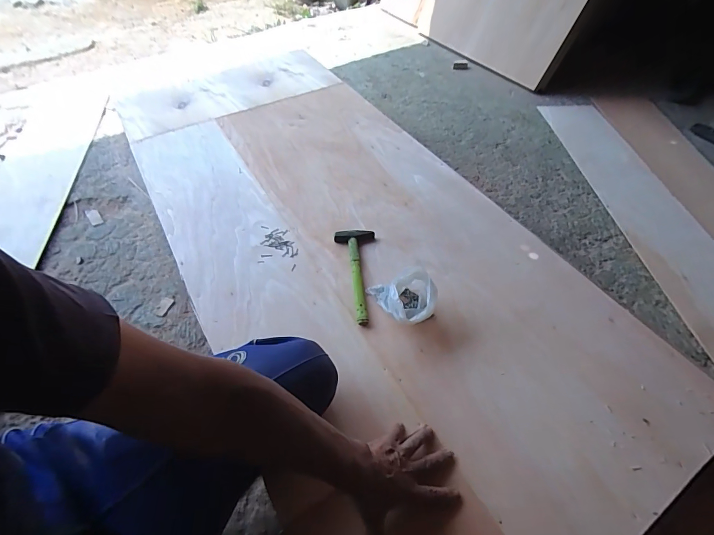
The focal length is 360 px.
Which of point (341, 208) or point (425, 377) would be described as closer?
point (425, 377)

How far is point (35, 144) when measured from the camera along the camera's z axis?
121.2cm

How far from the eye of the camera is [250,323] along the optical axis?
707mm

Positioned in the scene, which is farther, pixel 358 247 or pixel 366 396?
pixel 358 247

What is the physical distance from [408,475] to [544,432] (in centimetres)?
25.3

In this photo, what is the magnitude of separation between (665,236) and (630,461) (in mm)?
687

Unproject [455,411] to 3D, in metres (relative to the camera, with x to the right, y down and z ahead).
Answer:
(0.165, 0.241, 0.598)

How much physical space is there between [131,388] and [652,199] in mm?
1278

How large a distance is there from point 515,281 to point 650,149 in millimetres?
968

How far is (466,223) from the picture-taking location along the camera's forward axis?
85.9 cm

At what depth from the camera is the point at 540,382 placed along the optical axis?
2.057ft

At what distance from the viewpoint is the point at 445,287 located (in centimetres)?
75.4

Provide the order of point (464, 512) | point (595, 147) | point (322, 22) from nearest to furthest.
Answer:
point (464, 512), point (595, 147), point (322, 22)

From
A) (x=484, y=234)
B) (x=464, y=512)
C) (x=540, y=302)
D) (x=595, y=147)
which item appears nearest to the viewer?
(x=464, y=512)

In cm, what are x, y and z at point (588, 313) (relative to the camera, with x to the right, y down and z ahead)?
(46.2, 9.1, 71.6)

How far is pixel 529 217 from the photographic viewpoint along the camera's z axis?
1027 millimetres

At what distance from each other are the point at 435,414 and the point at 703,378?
1.607ft

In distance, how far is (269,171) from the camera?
1.01m

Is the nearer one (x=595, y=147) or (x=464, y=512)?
(x=464, y=512)

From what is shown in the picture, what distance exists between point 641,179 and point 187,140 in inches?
53.07

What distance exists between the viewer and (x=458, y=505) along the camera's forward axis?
1.671 feet

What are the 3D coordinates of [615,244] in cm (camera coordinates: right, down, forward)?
(69.9, -6.3, 97.0)

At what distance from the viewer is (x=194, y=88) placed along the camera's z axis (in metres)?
1.25
